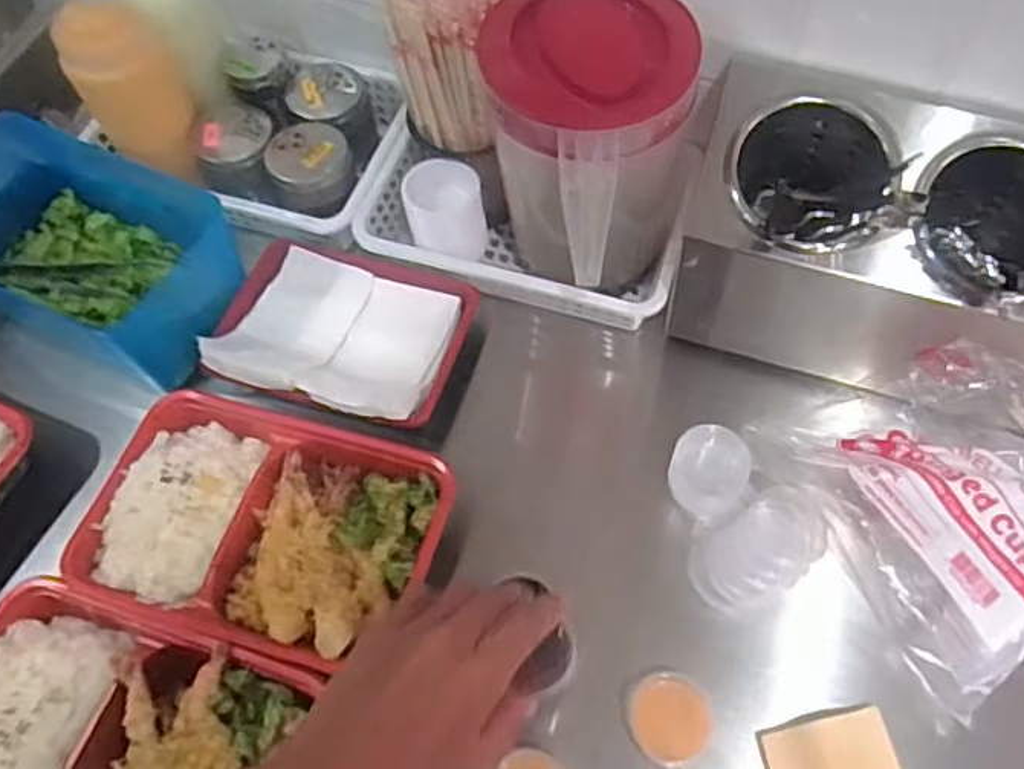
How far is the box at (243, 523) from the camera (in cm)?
56.2
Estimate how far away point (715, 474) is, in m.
0.554
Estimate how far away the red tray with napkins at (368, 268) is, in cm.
64.7
